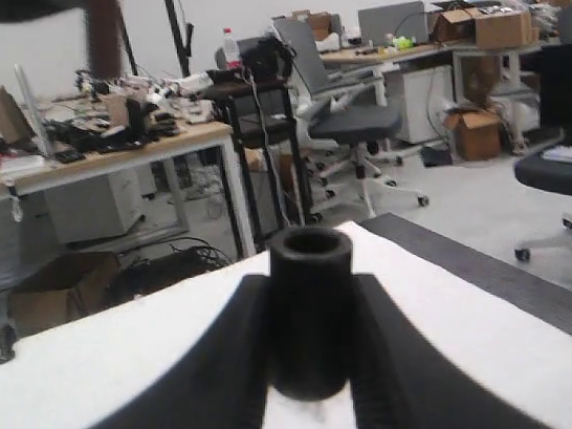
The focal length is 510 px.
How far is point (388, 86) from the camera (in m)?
3.57
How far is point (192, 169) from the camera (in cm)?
363.7
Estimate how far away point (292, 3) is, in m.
4.36
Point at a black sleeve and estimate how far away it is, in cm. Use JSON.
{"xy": [308, 298], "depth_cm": 10.3}
